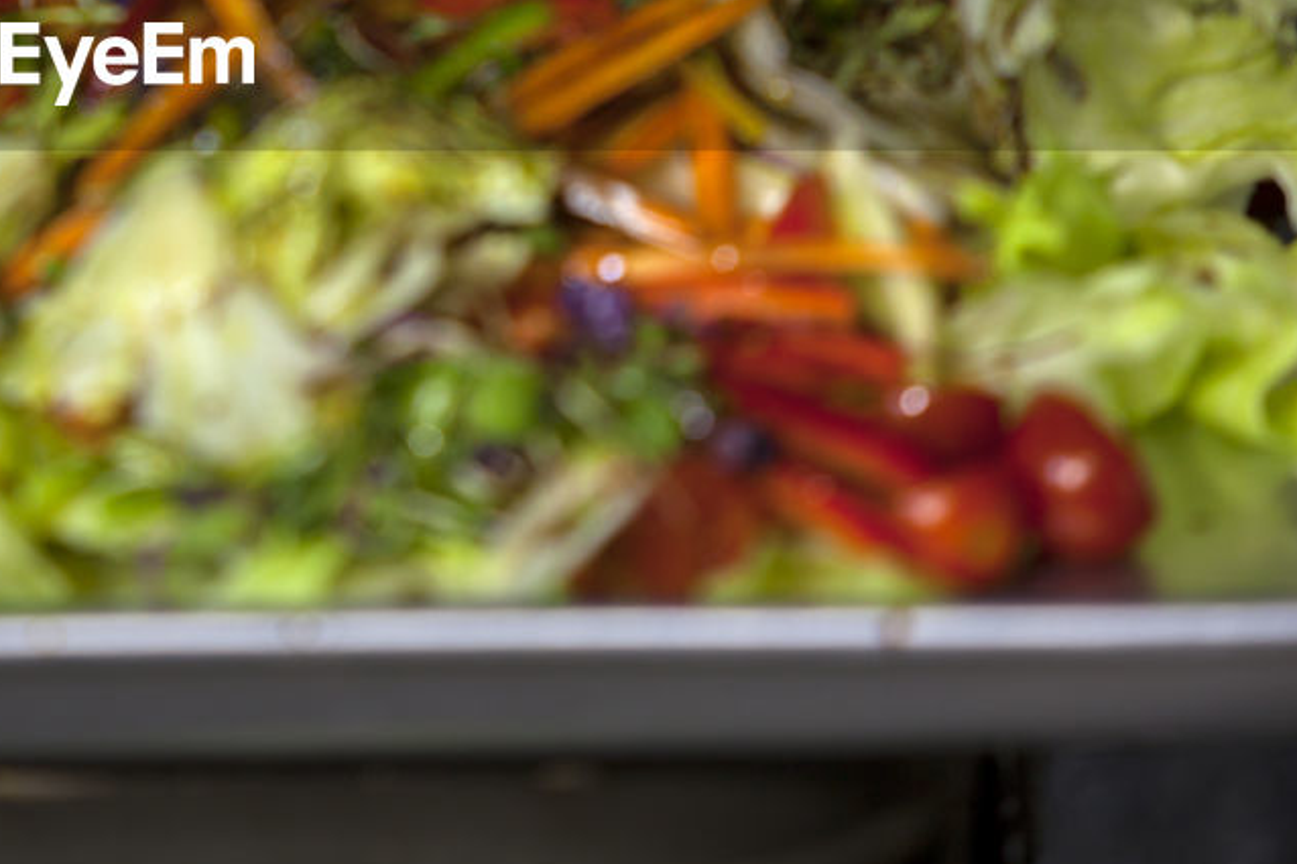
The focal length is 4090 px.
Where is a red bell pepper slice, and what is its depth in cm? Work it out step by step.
Pixel: (836, 440)
Edges: (726, 389), (928, 478)
Size in the image = √((928 − 726)² + (478 − 389)²) = 221 px
Physical size ≈ 3.0 cm
Distance = focal length × physical size ÷ size in the image = 4090 × 3.0 ÷ 221 = 55.5 cm
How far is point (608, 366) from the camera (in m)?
0.568
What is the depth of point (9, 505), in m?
0.566
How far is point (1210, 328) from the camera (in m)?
0.586
